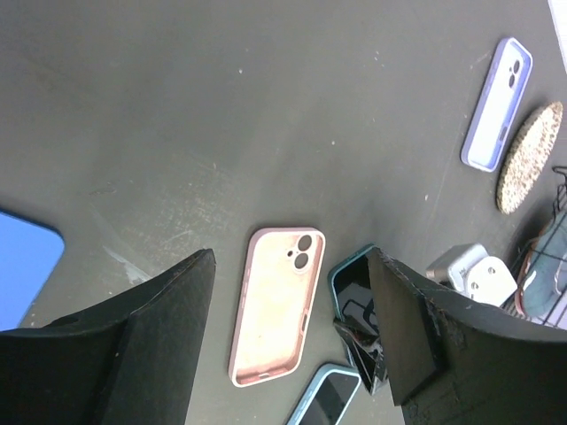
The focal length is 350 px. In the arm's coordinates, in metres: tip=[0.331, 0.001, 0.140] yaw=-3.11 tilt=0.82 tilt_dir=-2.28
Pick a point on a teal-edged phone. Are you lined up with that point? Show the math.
Teal-edged phone: pixel (323, 403)
Where the gripper would land, going straight down: (190, 199)
Offset right in the picture ≈ 0.131 m
Offset up in the picture ≈ -0.265 m
Picture right, in the arm's axes = (cos(yaw), sin(yaw)) = (cos(-3.11), sin(-3.11)) = (-1.000, -0.032)
Picture up, in the arm's axes = (-sin(yaw), cos(yaw)) = (0.032, -1.000)
Move = offset right · picture right + offset up · picture up = 0.131 · (-1.000, -0.032) + (-0.265) · (0.032, -1.000) = (-0.139, 0.261) m
New position = tip + move = (0.331, 0.001) + (-0.139, 0.261) = (0.192, 0.262) m
Length of the move = √((-0.139)² + 0.261²) = 0.296 m
Lined up (within 0.02 m)? 0.296 ≥ 0.02, so no
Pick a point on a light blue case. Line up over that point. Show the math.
Light blue case: pixel (328, 367)
Where the gripper would land, going straight down: (190, 199)
Offset right in the picture ≈ 0.138 m
Offset up in the picture ≈ -0.219 m
Picture right, in the arm's axes = (cos(yaw), sin(yaw)) = (cos(-3.11), sin(-3.11)) = (-1.000, -0.032)
Picture up, in the arm's axes = (-sin(yaw), cos(yaw)) = (0.032, -1.000)
Move = offset right · picture right + offset up · picture up = 0.138 · (-1.000, -0.032) + (-0.219) · (0.032, -1.000) = (-0.145, 0.215) m
New position = tip + move = (0.331, 0.001) + (-0.145, 0.215) = (0.186, 0.216) m
Length of the move = √((-0.145)² + 0.215²) = 0.259 m
Lined up before the move (within 0.02 m)? 0.259 ≥ 0.02, so no
